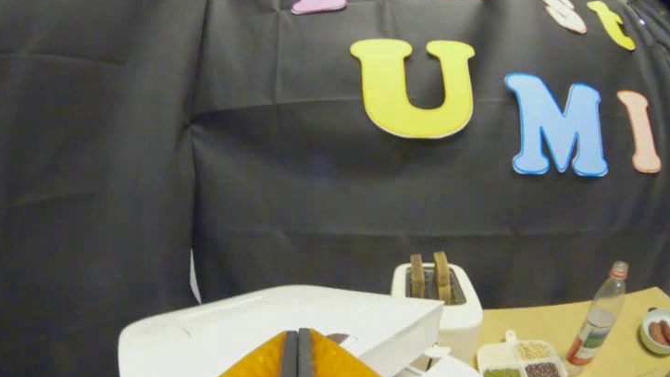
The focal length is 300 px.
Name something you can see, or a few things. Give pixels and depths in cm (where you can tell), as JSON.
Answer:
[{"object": "divided tray", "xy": [520, 368]}, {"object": "bottle", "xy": [598, 314]}, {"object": "toaster", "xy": [440, 294], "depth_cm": 41.8}, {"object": "small bowl", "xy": [663, 330]}, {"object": "rice cooker", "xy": [217, 340]}, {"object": "bench", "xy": [615, 348]}]

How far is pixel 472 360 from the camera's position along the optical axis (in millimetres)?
426

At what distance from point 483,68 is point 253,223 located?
893 millimetres

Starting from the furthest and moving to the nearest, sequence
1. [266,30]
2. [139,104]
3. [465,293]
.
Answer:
1. [266,30]
2. [139,104]
3. [465,293]

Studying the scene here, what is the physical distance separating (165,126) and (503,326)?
1151 mm

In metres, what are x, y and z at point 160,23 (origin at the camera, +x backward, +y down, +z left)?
(-0.752, -0.677, 0.576)

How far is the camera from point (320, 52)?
826 mm

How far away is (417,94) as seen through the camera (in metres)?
0.78

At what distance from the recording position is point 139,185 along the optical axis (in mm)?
750

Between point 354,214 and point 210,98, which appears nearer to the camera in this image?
point 354,214

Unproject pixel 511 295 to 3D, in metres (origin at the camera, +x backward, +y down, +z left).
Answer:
(-0.741, 0.353, -0.557)

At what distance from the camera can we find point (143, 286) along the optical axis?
743 millimetres

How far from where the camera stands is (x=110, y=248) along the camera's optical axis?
646mm

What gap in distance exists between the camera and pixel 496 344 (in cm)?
45.3

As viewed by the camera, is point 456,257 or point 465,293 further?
point 456,257

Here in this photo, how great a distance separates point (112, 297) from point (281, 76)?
932mm

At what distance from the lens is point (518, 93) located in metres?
0.72

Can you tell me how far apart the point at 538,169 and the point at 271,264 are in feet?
2.87
